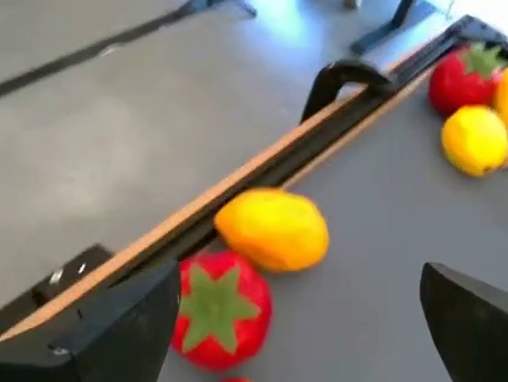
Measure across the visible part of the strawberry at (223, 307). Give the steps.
Physical size ≈ 6.6 cm
Edge pixels: (216, 370), (231, 252)
Size in pixels = sqrt((231 - 216)^2 + (370 - 252)^2) = 119 px
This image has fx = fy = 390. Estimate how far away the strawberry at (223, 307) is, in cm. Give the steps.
Distance = focal length * physical size / size in pixels = 390 * 6.6 / 119 = 21.6 cm
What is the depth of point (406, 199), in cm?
34.8
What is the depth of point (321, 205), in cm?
33.1
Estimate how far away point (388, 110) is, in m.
0.406
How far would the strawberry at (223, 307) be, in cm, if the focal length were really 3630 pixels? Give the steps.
Distance = focal length * physical size / size in pixels = 3630 * 6.6 / 119 = 201.3 cm
